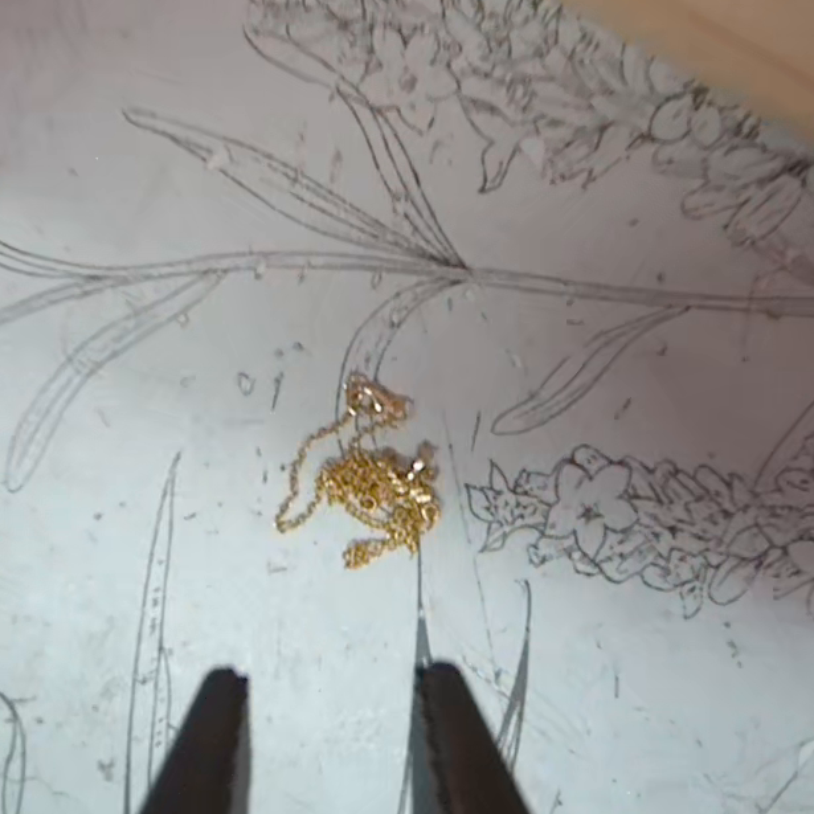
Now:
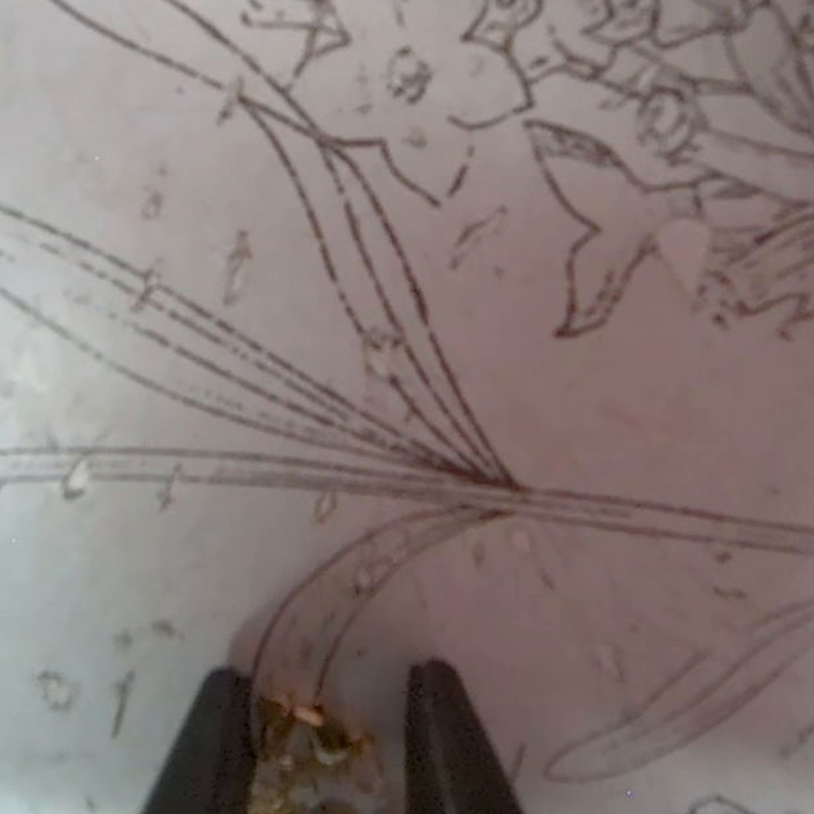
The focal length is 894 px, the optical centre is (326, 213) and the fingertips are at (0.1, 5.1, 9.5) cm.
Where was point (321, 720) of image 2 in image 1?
[376, 398]
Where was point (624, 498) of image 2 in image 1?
[518, 272]
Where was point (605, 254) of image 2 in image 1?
[498, 154]
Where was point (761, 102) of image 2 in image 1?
[559, 84]
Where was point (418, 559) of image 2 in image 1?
[421, 307]
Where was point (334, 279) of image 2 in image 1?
[378, 169]
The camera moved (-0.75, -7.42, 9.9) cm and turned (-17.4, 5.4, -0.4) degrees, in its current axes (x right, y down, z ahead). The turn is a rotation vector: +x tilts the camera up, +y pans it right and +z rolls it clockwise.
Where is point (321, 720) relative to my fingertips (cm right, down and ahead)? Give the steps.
Match in image 1: (376, 398)
Lens distortion: small
Without the rotation = (376, 398) rotated by (17.4, -5.4, 0.4) degrees = (291, 123)
Shift in y = 123 - 720 = -597 px
Pixels from centre = 123 - 213 = -90 px
Depth = (focal length * move down - pixels from centre * move ahead) / shift = (894 * (-7.42) - (-90) * 9.9) / (-597) = (-6633.48 - (-891)) / (-597) = -5742.48 / (-597) = 9.6 cm
Right of the camera ~ 0.0 cm
Down from the camera ~ 5.1 cm
From the fingertips = (right, down, depth) - fingertips = (0.0, 5.1, 9.6) - (0.1, 5.1, 9.5) = (-0.1, 0.0, 0.1) cm
Is that point where the fingertips would close? yes
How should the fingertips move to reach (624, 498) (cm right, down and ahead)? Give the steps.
Match in image 1: (518, 272)
Lens distortion: small
Without the rotation = (518, 272) rotated by (17.4, -5.4, 0.4) degrees = (435, -2)
Shift in y = -2 - 498 = -500 px
Pixels from centre = -2 - 213 = -215 px
Depth = (focal length * move down - pixels from centre * move ahead) / shift = (894 * (-7.42) - (-215) * 9.9) / (-500) = (-6633.48 - (-2128.5)) / (-500) = -4504.98 / (-500) = 9.0 cm
Right of the camera ~ 3.0 cm
Down from the camera ~ 2.7 cm
From the fingertips = (right, down, depth) - fingertips = (3.0, 2.7, 9.0) - (0.1, 5.1, 9.5) = (2.9, -2.4, -0.5) cm
Is that point where the fingertips would close? no
